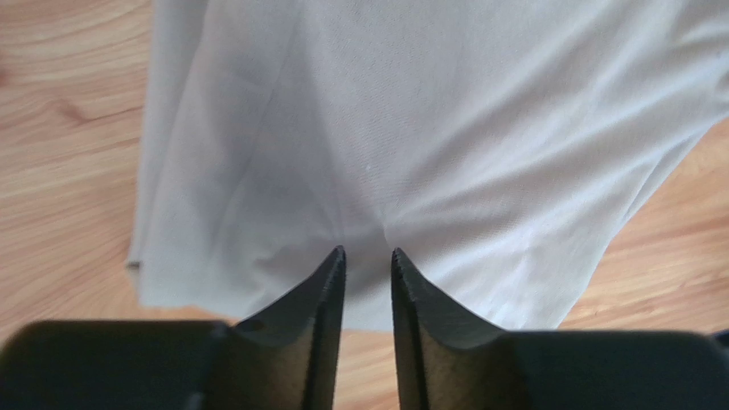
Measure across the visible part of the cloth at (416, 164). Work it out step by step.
True span ≈ 23.3 cm
Endpoints: (140, 164), (676, 164)
Span in pixels = 676 − 140 = 536 px
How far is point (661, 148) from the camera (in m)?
0.17
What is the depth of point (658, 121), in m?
0.16
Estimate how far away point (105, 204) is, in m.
0.14
